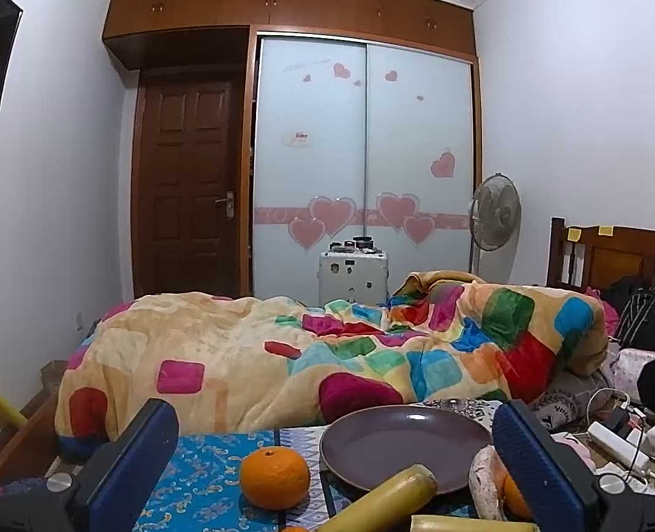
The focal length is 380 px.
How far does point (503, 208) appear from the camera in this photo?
1.896 m

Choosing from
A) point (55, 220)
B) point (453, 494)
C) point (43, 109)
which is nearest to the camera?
point (453, 494)

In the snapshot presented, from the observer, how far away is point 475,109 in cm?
232.5

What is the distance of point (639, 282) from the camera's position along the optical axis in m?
1.061

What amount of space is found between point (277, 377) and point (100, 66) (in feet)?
7.991

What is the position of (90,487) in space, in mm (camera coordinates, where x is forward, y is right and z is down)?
(62, -54, 49)

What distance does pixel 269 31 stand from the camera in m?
2.035

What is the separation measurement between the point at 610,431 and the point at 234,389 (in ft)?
2.570

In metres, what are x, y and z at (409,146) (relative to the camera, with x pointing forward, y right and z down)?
(2.311, 0.522, -0.771)

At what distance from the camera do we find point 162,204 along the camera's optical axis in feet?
8.784

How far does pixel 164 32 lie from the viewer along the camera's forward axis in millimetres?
1937

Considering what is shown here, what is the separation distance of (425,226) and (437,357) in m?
1.704

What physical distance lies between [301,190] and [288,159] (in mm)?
210

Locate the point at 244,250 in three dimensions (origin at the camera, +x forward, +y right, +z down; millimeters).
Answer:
(2193, -490, -92)

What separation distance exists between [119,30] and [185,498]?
8.754 feet

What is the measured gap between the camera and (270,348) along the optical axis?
78.3 cm

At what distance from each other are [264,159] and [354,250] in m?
0.785

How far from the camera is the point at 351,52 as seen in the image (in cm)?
218.3

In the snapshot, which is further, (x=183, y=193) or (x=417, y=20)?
(x=183, y=193)

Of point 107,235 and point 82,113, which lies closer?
point 82,113

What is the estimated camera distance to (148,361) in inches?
27.06

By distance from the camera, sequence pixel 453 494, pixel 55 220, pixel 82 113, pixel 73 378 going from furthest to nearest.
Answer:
pixel 82 113
pixel 55 220
pixel 73 378
pixel 453 494

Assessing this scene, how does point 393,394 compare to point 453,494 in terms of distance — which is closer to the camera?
point 453,494
